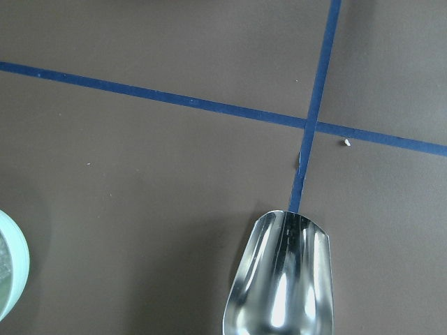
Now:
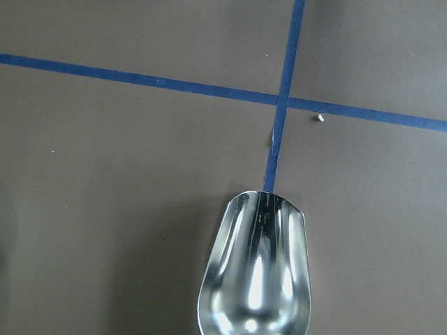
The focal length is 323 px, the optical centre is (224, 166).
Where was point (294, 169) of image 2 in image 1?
[319, 191]
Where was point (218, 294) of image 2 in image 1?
[242, 310]
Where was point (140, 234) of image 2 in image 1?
[167, 247]
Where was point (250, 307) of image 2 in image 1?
[273, 325]
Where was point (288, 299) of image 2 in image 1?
[311, 318]
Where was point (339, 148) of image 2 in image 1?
[364, 172]
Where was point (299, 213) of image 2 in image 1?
[324, 235]
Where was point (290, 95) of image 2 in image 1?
[318, 120]
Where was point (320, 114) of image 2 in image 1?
[346, 139]
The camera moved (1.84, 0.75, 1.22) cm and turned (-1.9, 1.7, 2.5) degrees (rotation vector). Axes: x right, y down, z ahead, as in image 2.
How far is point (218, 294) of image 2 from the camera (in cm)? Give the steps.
In image 1: (242, 310)
Lens distortion: small
Corrected for the turn = (242, 310) rotated by (1.9, -1.7, -2.5) degrees = (238, 296)
Parallax in x = 238 − 218 = 20 px
Pixels from centre = 238 − 224 = 14 px
Depth = (focal length × move right − pixels from centre × move ahead) / parallax = (323 × 1.84 − 14 × 1.22) / 20 = (594.32 − 17.08) / 20 = 577.24 / 20 = 28.9 cm
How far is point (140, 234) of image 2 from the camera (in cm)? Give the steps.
In image 1: (167, 247)
Lens distortion: small
Corrected for the turn = (167, 247) rotated by (1.9, -1.7, -2.5) degrees = (161, 239)
Parallax in x = 161 − 140 = 21 px
Pixels from centre = 161 − 224 = -63 px
Depth = (focal length × move right − pixels from centre × move ahead) / parallax = (323 × 1.84 − (-63) × 1.22) / 21 = (594.32 − (-76.86)) / 21 = 671.18 / 21 = 32.0 cm
